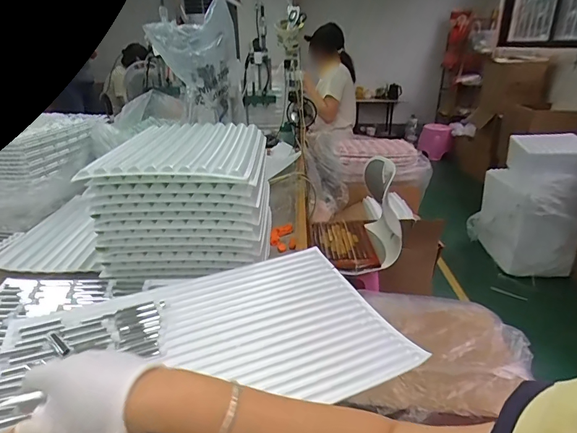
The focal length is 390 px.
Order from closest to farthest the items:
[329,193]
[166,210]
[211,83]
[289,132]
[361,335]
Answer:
[361,335], [166,210], [211,83], [289,132], [329,193]

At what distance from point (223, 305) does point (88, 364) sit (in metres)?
0.29

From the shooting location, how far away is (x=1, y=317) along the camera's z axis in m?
0.59

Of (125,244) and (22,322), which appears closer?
(22,322)

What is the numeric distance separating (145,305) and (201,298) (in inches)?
3.40

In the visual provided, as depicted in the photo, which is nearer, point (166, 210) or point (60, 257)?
point (166, 210)

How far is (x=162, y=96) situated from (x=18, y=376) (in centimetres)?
154.7

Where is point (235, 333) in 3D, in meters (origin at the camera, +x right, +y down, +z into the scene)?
(-0.074, 0.164, 0.544)

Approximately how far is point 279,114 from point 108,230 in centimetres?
143.1

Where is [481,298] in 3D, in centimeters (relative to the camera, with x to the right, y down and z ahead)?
(104.6, 44.4, 209.3)

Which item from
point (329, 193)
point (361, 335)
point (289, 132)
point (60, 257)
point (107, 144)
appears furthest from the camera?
point (329, 193)

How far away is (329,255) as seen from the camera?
138.0 cm

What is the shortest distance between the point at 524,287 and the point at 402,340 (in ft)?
6.50

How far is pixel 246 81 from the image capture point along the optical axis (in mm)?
1908

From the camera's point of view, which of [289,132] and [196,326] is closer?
[196,326]

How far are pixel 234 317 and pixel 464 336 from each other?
70.9 cm

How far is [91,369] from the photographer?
315 millimetres

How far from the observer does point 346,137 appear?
91.68 inches

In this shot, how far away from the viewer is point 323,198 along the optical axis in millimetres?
2069

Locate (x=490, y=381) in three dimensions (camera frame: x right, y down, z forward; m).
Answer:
(0.443, 0.363, 0.846)

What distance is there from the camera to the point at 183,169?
26.21 inches

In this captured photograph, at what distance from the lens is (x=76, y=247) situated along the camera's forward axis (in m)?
0.92

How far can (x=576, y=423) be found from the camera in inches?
7.50
